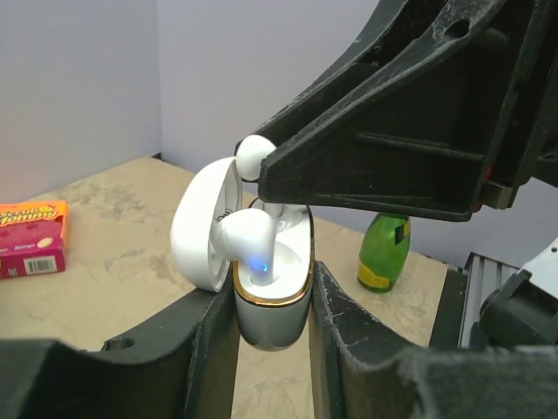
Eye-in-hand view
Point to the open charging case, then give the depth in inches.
(268, 319), 4.1 inches
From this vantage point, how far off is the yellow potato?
I don't see a yellow potato.
